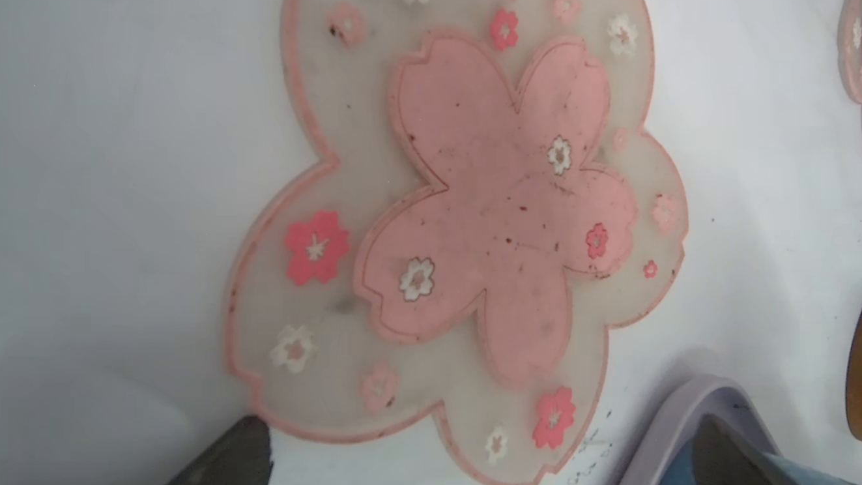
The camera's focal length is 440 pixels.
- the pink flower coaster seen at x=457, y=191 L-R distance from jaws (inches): left by 0.2
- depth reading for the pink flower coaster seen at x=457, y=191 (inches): 4.7
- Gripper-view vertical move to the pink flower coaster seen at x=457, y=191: up
